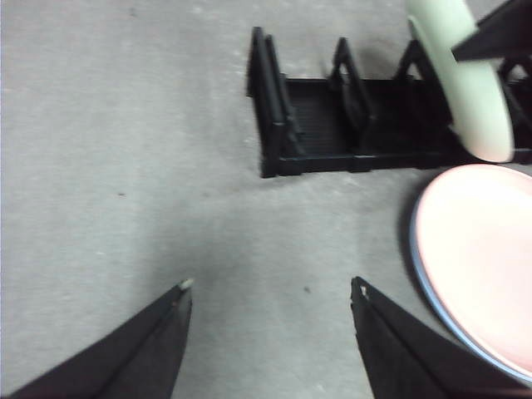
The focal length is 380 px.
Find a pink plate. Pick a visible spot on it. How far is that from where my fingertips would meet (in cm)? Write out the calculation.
Where the fingertips would meet: at (275, 290), depth: about 12.3 cm
Pink plate: at (471, 218), depth: about 38.6 cm
Ahead = object depth - fingertip depth = 38.6 - 12.3 = 26.3 cm
Right of the fingertips: about 20.2 cm
Down from the fingertips: about -1.1 cm
Straight-line distance = sqrt(ahead^2 + right^2 + down^2) = sqrt(26.3^2 + 20.2^2 + (-1.1)^2) = 33.2 cm
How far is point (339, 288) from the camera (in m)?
0.326
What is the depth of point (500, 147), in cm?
31.5
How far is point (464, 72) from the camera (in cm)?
29.2
